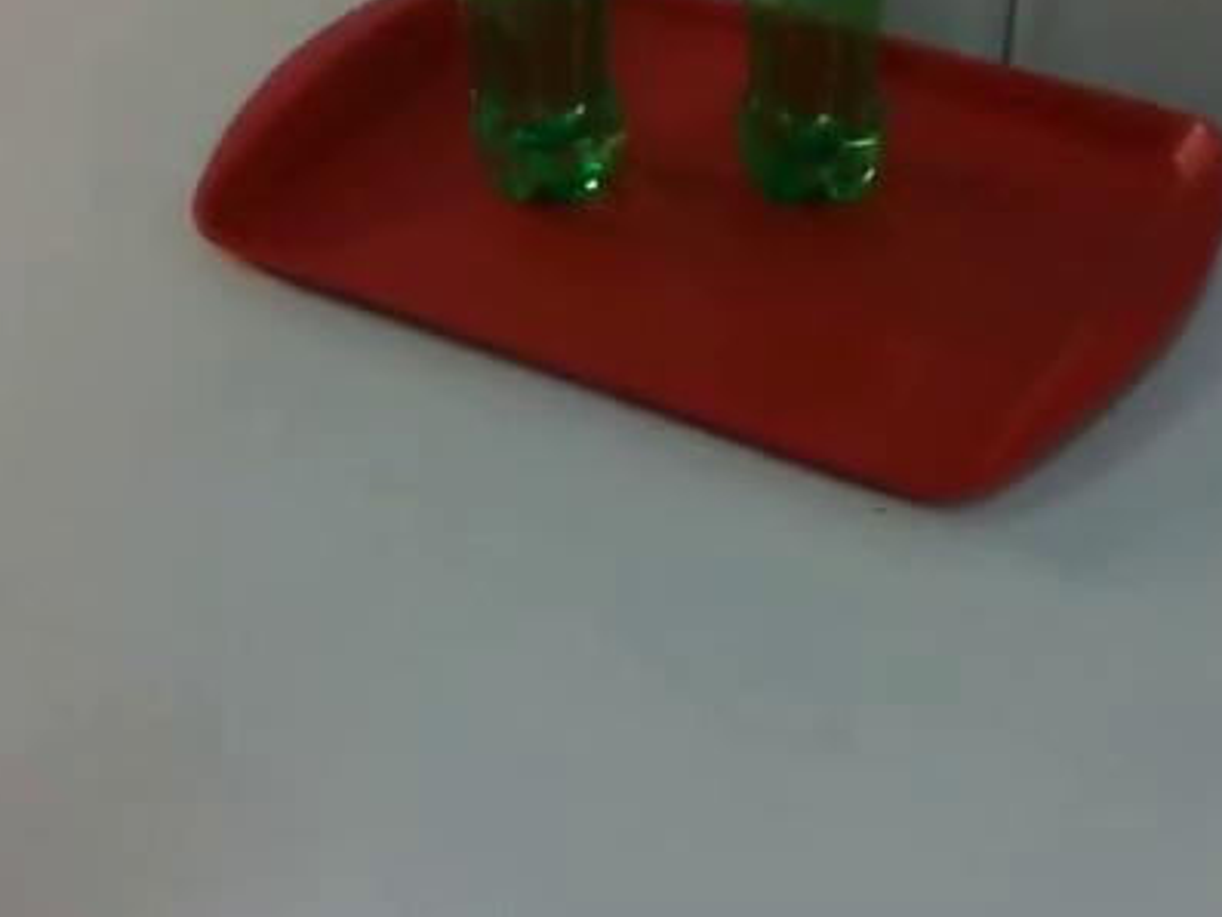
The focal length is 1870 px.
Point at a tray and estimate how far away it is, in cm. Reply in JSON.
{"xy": [909, 343], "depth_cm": 69.2}
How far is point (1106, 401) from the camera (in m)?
0.669
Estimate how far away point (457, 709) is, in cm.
57.5
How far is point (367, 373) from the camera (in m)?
0.692
